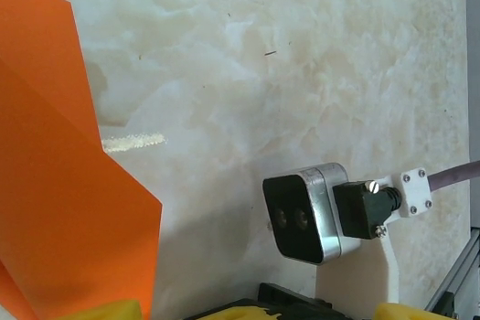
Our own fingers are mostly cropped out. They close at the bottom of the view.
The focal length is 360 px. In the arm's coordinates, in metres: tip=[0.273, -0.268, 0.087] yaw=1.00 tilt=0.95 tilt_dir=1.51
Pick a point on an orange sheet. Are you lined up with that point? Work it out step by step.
Orange sheet: pixel (65, 226)
Where the gripper would land if lowered straight down: (147, 280)
Gap right in the image ≈ -0.025 m
Gap up in the image ≈ 0.022 m
Image right, in the arm's axes = (cos(yaw), sin(yaw)) = (cos(1.00), sin(1.00)) = (0.540, 0.841)
Image up, in the arm's axes = (-sin(yaw), cos(yaw)) = (-0.841, 0.540)
Move = gap right × image right + gap up × image up = -0.025 × (0.540, 0.841) + 0.022 × (-0.841, 0.540) = (-0.032, -0.009) m
Goal = tip + move = (0.273, -0.268) + (-0.032, -0.009) = (0.241, -0.277) m
Distance to move = √((-0.032)² + (-0.009)²) = 0.033 m
Lined up (within 0.02 m)? 0.033 ≥ 0.02, so no
